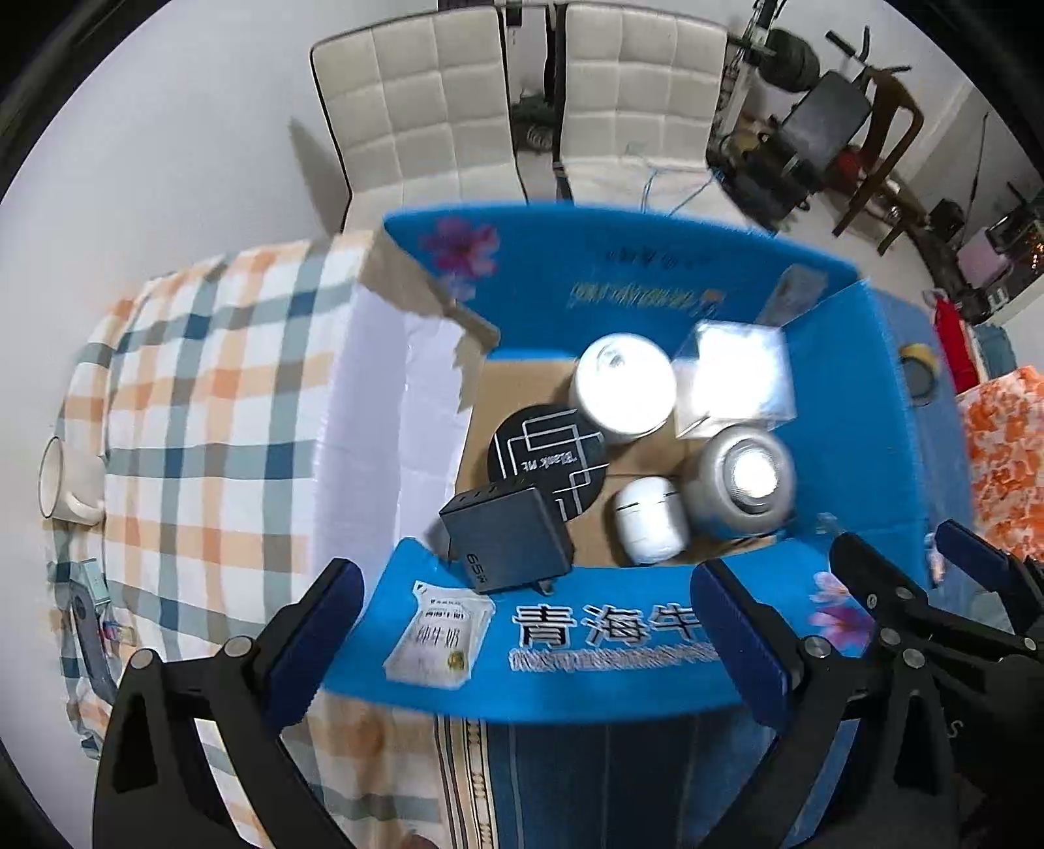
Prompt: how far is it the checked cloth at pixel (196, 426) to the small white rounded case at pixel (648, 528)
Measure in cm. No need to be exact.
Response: 39 cm

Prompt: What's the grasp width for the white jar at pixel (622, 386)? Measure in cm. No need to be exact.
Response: 7 cm

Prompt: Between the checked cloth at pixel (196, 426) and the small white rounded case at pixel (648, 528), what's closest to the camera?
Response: the small white rounded case

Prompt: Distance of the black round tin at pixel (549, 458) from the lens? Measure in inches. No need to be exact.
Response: 10 in

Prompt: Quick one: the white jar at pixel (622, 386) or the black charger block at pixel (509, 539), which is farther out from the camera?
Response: the white jar

